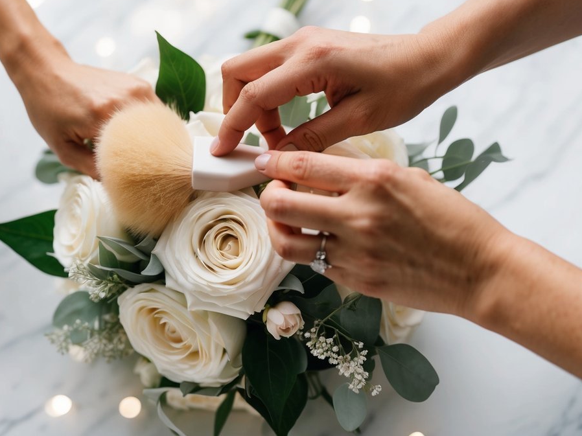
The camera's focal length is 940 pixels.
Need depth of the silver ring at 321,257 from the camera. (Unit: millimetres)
532 mm.
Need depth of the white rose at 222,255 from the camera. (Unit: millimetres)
560 mm.
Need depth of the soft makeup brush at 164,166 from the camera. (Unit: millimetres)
568 mm.
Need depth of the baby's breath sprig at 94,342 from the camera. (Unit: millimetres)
646 mm.
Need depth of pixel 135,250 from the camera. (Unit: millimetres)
594 mm.
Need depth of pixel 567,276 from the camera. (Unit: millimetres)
493 mm.
